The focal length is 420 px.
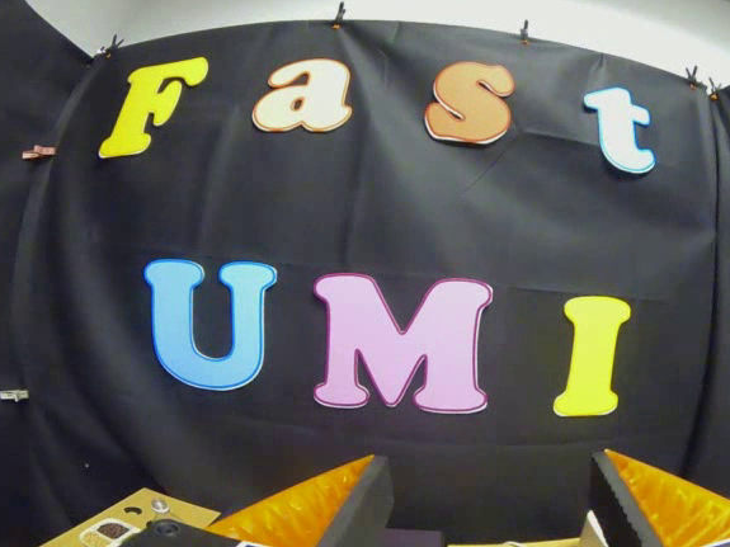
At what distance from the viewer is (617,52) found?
0.921 m

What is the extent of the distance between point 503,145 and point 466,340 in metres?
0.522

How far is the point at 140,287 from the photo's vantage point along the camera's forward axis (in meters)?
0.947

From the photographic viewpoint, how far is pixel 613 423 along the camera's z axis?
2.519 ft

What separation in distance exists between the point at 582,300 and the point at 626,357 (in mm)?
193

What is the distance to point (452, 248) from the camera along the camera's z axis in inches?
34.02

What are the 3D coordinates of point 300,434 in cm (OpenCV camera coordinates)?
(-16.4, 39.8, 85.5)

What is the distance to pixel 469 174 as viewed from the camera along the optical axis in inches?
34.92

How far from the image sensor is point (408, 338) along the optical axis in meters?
0.848

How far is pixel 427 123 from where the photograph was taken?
0.913 meters

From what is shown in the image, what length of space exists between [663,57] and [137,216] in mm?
1630

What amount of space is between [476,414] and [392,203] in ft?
1.797

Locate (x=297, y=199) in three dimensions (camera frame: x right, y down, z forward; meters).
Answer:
(-0.158, -0.187, 0.921)

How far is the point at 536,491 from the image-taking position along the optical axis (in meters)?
0.765

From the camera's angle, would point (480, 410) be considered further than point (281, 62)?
No

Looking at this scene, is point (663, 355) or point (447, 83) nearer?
point (663, 355)
